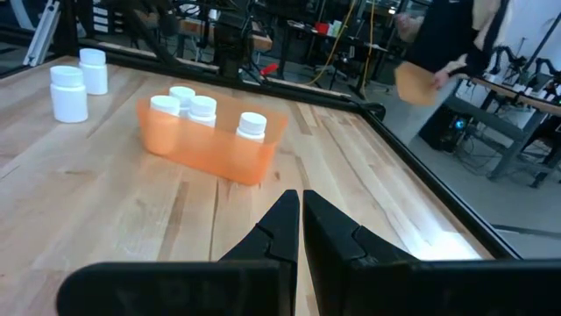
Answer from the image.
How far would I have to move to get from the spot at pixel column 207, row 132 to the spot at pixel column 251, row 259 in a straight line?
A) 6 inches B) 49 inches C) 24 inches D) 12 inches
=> D
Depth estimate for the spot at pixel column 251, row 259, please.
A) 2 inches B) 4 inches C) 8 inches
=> A
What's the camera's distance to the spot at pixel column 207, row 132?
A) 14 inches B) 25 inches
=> A
